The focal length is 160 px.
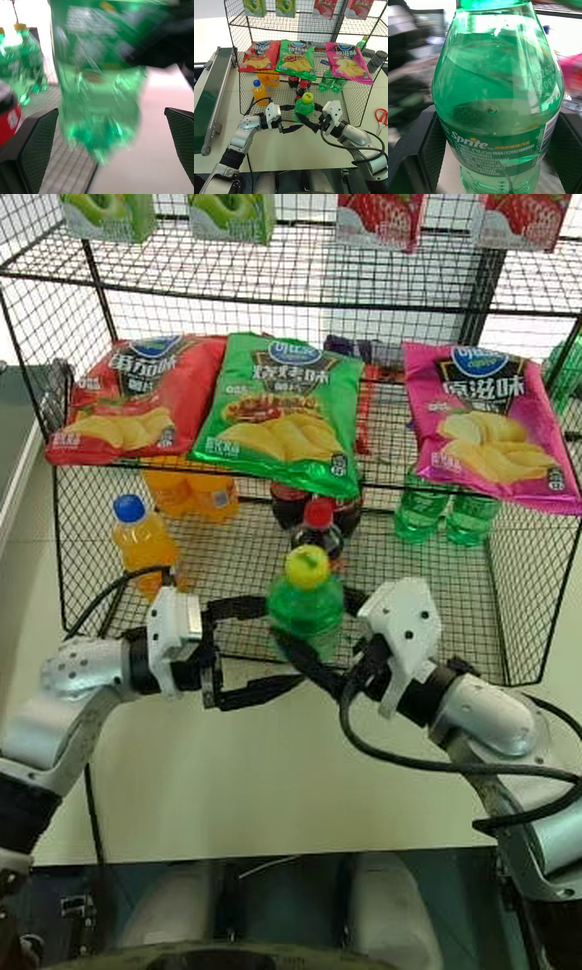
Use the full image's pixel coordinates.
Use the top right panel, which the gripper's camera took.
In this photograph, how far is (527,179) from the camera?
0.081 meters

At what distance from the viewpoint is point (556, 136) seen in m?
0.075

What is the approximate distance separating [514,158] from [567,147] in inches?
0.95

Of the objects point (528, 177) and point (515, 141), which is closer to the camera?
point (515, 141)

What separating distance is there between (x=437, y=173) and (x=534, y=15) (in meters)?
0.079

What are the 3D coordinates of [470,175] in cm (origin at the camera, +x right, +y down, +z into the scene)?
(-0.7, 3.9, 7.8)

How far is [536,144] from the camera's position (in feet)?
0.214

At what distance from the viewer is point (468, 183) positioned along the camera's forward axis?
0.087 metres

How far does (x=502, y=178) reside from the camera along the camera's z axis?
0.073 m

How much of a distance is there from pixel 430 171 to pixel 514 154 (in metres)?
0.034

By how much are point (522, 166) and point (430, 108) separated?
0.049 metres

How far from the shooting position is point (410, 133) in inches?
2.44

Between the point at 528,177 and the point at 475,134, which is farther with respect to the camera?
the point at 528,177

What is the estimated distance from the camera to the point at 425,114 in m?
0.072

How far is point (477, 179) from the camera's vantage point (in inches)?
3.05

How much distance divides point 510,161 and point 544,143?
0.054ft

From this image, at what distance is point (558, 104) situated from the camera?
0.207ft

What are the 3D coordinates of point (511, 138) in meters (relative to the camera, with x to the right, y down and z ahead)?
(0.010, 0.015, 0.059)

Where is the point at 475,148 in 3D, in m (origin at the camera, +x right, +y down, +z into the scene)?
(-0.004, 0.020, 0.063)

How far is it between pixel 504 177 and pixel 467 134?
30 mm
